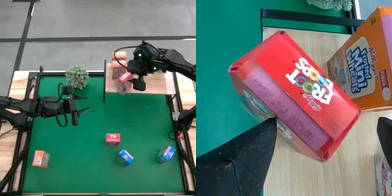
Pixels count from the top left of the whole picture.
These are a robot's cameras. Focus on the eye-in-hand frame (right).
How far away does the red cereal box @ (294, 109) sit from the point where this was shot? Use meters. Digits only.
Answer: 0.101
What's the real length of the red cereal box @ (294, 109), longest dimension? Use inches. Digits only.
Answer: 2.9
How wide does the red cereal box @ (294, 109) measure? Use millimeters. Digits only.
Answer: 41
